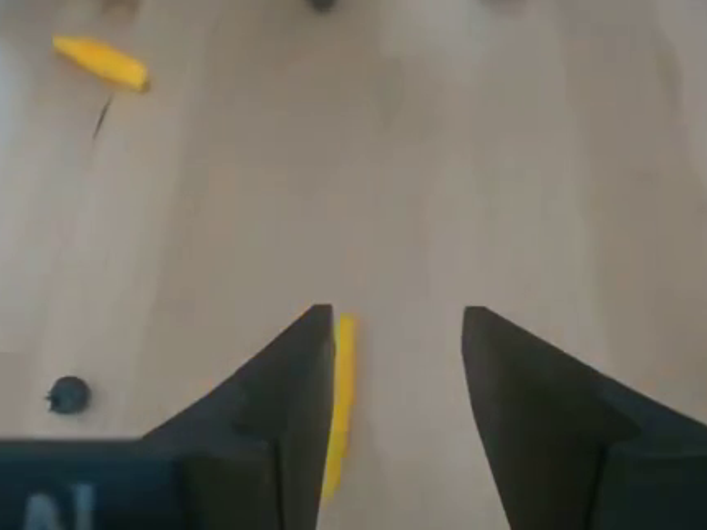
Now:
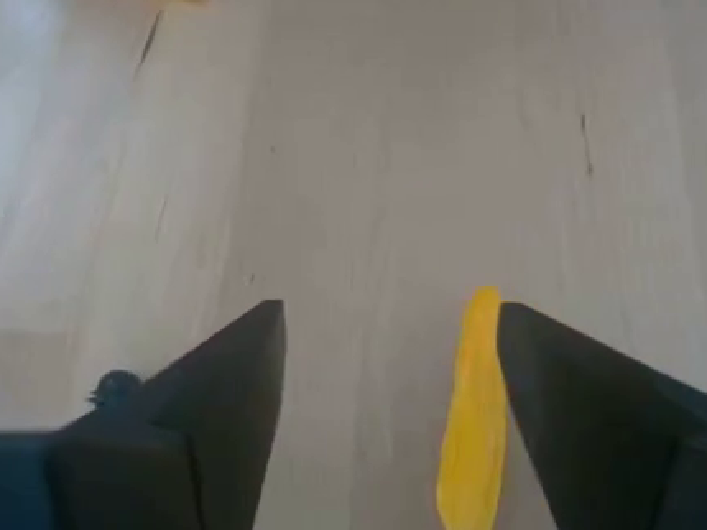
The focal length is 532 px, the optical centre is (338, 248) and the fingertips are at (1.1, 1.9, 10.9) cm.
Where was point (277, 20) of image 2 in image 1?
[205, 112]
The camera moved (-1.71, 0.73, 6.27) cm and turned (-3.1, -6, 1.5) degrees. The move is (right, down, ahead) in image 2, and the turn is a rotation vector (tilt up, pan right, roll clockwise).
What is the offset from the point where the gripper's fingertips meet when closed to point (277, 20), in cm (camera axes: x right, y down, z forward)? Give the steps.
Same point in image 1: (205, 112)
Lens distortion: small
Without the rotation = (205, 112) rotated by (3.1, 6, -1.5) degrees = (258, 87)
Shift in y = 87 - 20 = 67 px
Pixels from centre = 87 - 248 = -161 px
Depth = (focal length · move down - pixels from centre · move ahead) / shift = (532 · 0.73 - (-161) · 6.27) / 67 = (388.36 - (-1009.47)) / 67 = 1397.83 / 67 = 20.9 cm
Right of the camera = (x - centre x) · depth / focal length = (277 - 338) · 20.9 / 532 = -2.4 cm
Down from the camera = (y - centre y) · depth / focal length = (20 - 248) · 20.9 / 532 = -9.0 cm
Offset = (right, down, depth) - fingertips = (-2.4, -9.0, 20.9) - (1.1, 1.9, 10.9) = (-3.5, -10.9, 10.0) cm
Would the fingertips close on that exact spot? no
